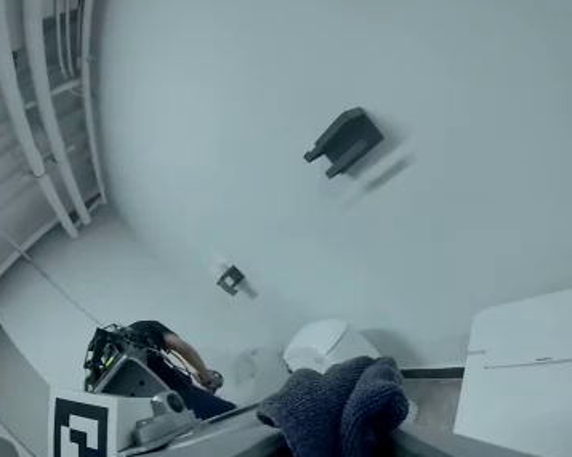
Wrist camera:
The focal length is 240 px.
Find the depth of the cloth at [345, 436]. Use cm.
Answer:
6.1 cm.
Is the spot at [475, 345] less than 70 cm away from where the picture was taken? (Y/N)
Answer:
Y.
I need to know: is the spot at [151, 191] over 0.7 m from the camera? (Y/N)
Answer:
Y.
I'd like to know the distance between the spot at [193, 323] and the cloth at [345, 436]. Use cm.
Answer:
243.1 cm.
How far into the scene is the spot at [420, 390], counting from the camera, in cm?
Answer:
90.8 cm.
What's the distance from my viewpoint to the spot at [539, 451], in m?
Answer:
0.136 m.
